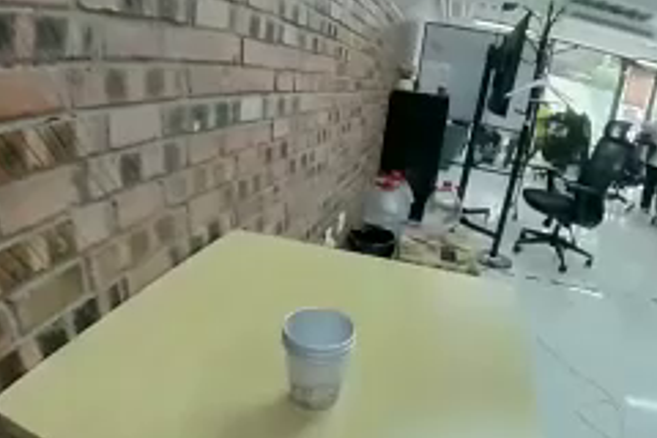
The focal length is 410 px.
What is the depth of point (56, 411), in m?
0.37
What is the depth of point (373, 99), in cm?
220.7
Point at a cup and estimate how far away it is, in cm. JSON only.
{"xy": [310, 354], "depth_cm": 39.4}
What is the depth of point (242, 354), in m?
0.52
